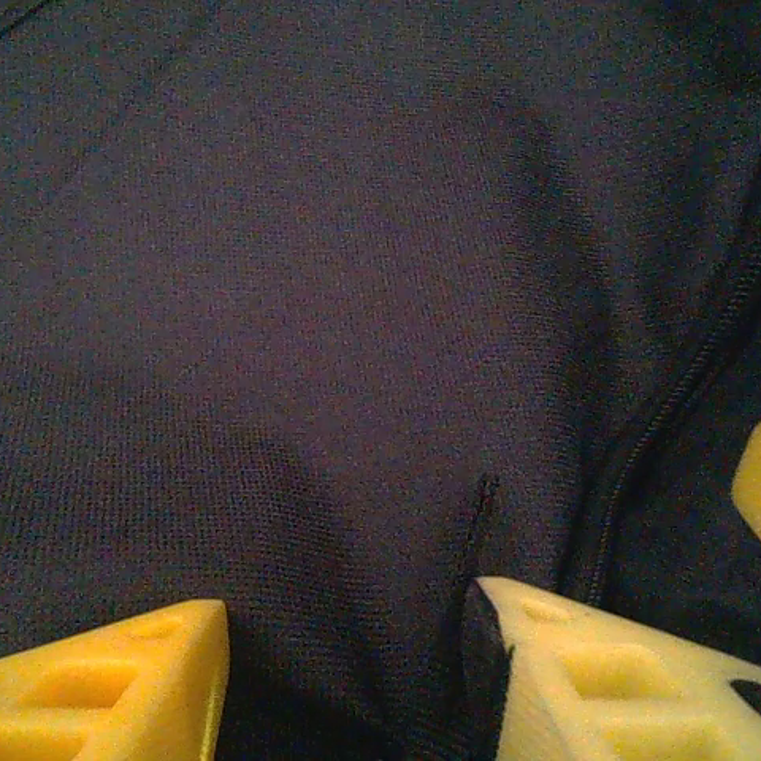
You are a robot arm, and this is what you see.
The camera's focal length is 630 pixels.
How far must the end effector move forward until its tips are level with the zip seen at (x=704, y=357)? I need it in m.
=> ~0.05 m
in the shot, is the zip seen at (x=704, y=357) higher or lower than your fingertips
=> higher
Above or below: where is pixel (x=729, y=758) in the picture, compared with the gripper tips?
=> below
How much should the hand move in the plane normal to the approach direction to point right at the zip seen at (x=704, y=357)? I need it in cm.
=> 7 cm to the right, 2 cm up
